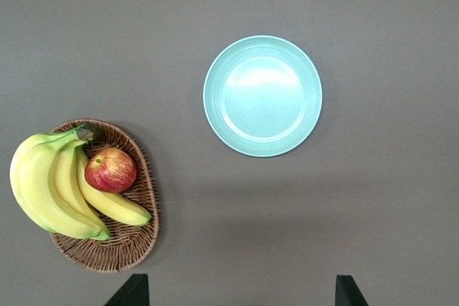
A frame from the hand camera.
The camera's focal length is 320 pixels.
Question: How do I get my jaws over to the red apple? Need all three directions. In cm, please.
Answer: left: 23.2 centimetres / up: 1.8 centimetres / forward: 33.7 centimetres

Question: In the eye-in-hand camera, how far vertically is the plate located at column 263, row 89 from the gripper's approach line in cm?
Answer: up: 15.2 centimetres

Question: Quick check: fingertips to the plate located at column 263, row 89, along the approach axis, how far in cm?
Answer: 39.0 centimetres

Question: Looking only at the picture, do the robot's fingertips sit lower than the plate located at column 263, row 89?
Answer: yes

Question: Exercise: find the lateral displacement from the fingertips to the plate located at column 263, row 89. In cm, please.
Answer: right: 1.0 centimetres

